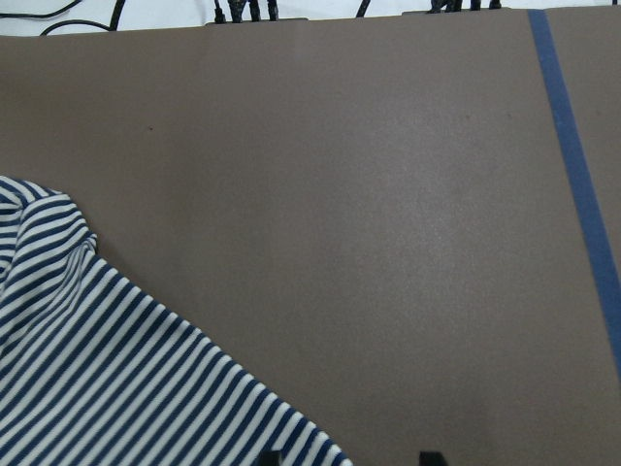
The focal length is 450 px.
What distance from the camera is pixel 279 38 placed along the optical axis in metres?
0.269

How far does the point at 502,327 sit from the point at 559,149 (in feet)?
0.321

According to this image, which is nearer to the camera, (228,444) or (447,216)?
(228,444)

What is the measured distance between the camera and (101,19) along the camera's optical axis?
454 millimetres

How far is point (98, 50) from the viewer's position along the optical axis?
0.275 meters

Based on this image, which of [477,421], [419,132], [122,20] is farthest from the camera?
[122,20]

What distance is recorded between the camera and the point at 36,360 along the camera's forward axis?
18.8 cm

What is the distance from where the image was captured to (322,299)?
196 millimetres

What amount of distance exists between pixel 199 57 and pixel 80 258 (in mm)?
137

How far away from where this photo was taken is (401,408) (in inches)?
6.87

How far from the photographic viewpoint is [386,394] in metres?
0.177

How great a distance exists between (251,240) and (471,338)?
4.15 inches

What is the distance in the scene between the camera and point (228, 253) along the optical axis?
20.9 centimetres

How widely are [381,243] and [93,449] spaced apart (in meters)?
0.146

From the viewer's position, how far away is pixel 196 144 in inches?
9.39

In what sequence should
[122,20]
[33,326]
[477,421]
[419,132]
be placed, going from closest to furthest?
[477,421] < [33,326] < [419,132] < [122,20]

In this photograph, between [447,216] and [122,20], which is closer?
[447,216]

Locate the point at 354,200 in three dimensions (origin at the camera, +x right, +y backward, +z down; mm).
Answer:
(21, -217, -15)

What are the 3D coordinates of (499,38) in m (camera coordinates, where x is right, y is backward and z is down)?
(0.107, -0.256, -0.111)

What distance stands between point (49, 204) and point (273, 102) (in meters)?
0.124

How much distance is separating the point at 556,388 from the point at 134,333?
0.567 ft

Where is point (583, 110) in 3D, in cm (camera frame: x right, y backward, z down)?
(14.0, -23.1, -6.3)

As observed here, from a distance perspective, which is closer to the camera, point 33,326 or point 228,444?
point 228,444
